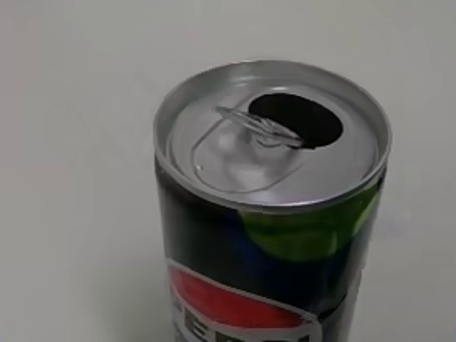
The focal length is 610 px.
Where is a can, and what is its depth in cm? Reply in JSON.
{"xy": [272, 249], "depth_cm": 12.3}
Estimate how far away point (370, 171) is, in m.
0.126
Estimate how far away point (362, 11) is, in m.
0.394
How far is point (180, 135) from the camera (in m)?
0.136
